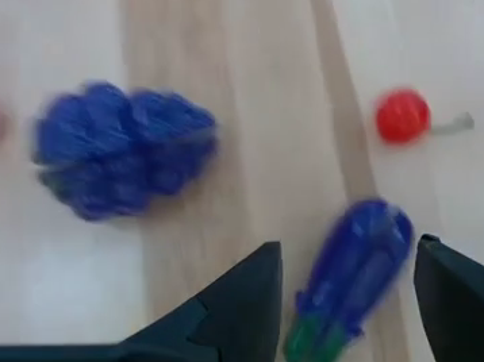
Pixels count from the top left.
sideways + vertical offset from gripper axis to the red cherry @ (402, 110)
Right by 32 millimetres, then up by 20 millimetres.
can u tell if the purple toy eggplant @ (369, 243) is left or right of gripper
Right.
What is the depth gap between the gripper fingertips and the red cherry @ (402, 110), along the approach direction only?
97 millimetres.
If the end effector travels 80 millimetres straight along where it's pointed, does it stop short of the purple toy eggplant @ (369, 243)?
Nope.
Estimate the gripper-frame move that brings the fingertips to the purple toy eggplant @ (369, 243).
Right by 14 millimetres, then down by 23 millimetres, then forward by 52 millimetres.
